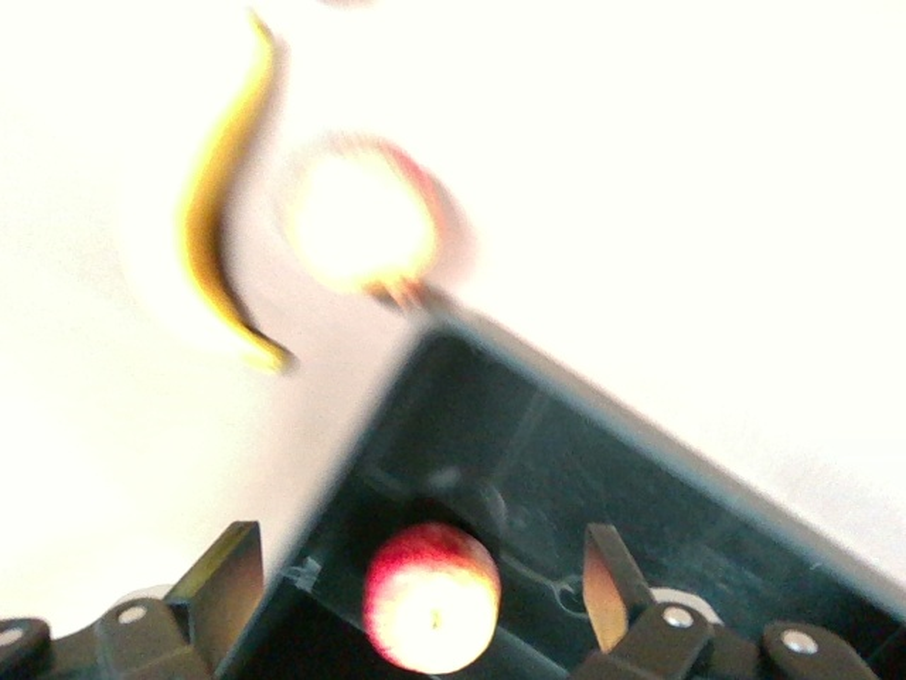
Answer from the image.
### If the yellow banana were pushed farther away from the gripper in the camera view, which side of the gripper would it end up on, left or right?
left

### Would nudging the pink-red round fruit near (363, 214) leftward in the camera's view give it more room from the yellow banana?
no

